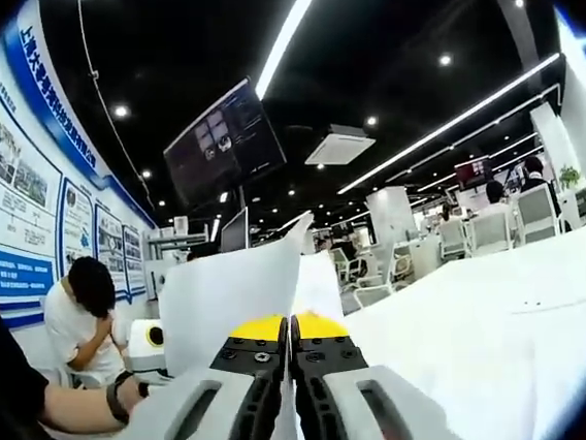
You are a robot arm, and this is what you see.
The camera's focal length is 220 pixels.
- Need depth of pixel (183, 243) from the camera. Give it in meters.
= 4.84
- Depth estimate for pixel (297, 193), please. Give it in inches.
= 218
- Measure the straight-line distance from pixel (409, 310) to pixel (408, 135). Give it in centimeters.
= 425
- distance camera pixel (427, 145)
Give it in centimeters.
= 404
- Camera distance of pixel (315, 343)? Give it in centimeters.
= 9
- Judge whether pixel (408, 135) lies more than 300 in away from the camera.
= No.
